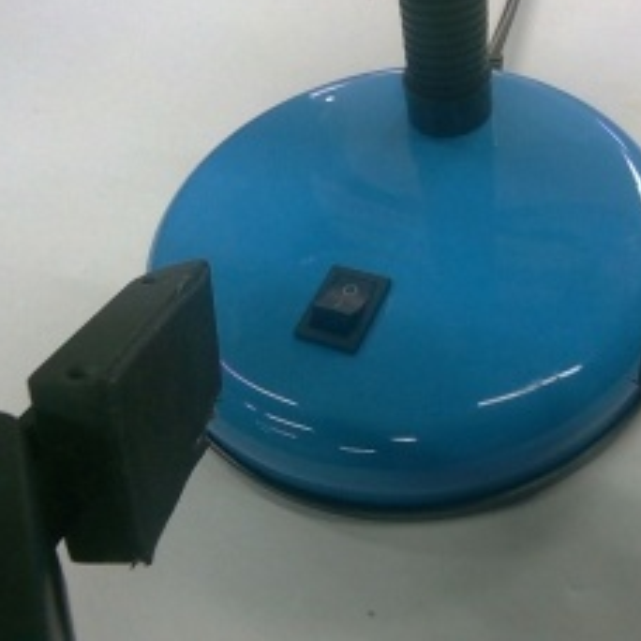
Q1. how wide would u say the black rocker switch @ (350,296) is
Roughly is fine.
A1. roughly 14 millimeters

